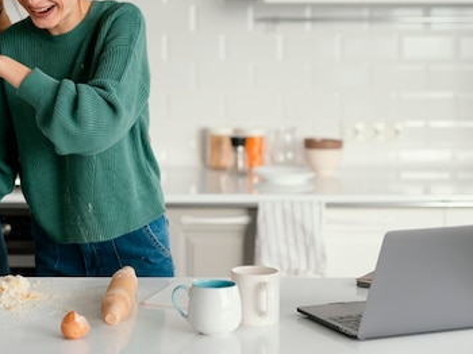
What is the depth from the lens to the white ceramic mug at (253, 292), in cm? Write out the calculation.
Edges: (255, 265), (255, 326)
Actual span parallel to the image plane ≈ 10.5 cm
Apparent span = 326 - 265 = 61 px
Focal length ≈ 1080 px
Depth = focal length · actual span / apparent span = 1080 · 10.5 / 61 = 185.9 cm
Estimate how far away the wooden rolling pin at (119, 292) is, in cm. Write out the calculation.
Edges: (132, 267), (108, 325)
Actual span parallel to the image plane ≈ 10.8 cm
Apparent span = √((132 - 108)² + (325 - 267)²) = 63 px
Depth = focal length · actual span / apparent span = 1080 · 10.8 / 63 = 185.1 cm
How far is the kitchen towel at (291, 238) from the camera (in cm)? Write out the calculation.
Edges: (292, 199), (292, 276)
Actual span parallel to the image plane ≈ 24.4 cm
Apparent span = 276 - 199 = 77 px
Depth = focal length · actual span / apparent span = 1080 · 24.4 / 77 = 342.2 cm
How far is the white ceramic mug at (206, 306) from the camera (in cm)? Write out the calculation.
Edges: (172, 304), (241, 304)
Actual span parallel to the image plane ≈ 11.4 cm
Apparent span = 241 - 172 = 69 px
Depth = focal length · actual span / apparent span = 1080 · 11.4 / 69 = 178.4 cm
